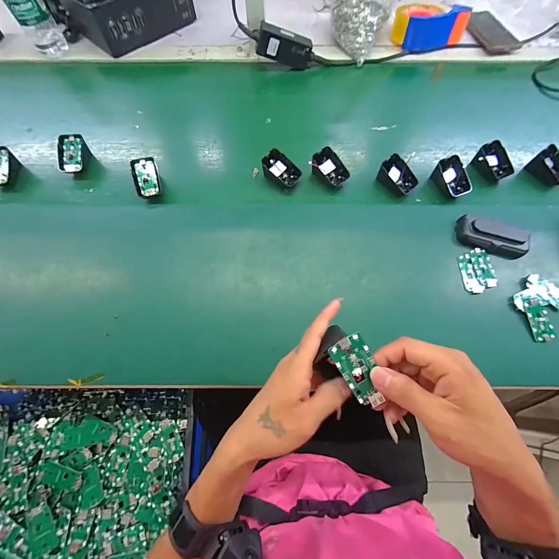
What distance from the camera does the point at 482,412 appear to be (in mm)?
207

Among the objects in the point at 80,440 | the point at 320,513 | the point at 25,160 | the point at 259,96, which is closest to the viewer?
the point at 320,513

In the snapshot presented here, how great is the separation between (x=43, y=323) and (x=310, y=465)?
47.0cm

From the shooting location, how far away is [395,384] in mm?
232

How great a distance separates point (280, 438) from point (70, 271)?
416 millimetres

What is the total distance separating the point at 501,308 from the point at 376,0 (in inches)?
26.13

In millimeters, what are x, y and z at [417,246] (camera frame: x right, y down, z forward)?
(228, -55, 469)

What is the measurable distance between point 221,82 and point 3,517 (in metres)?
0.934

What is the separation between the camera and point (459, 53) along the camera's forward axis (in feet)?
2.268

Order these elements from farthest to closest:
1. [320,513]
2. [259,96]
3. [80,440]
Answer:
[259,96] → [80,440] → [320,513]

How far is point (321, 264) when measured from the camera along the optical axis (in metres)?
0.455

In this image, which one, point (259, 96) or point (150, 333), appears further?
point (259, 96)

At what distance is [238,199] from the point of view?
0.526 meters

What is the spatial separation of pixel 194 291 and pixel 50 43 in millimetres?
709

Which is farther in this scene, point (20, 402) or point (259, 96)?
point (259, 96)

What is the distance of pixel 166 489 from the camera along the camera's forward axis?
0.441 meters

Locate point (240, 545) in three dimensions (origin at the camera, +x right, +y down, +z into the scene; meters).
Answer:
(-0.033, 0.230, 0.245)

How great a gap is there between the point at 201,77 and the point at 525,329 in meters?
0.849

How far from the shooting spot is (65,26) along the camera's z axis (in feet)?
2.194

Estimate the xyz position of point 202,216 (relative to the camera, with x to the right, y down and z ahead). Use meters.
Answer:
(-0.137, -0.112, 0.505)

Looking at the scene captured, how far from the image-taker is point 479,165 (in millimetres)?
518

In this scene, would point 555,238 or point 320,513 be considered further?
point 555,238

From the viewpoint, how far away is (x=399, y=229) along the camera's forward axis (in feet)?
1.591
